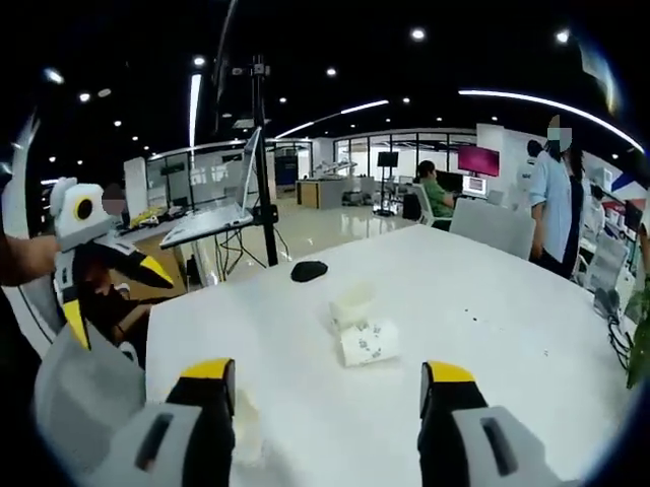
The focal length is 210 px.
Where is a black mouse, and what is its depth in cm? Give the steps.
Position in the image: (306, 271)
Opposite edges: (291, 271), (326, 271)
Size in pixels = 326 - 291 = 35 px
Physical size ~ 9.1 cm
Distance from the camera = focal length * physical size / size in pixels = 210 * 9.1 / 35 = 54.6 cm
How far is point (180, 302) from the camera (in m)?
0.439
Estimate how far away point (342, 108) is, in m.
3.849
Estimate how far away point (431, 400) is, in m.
0.067
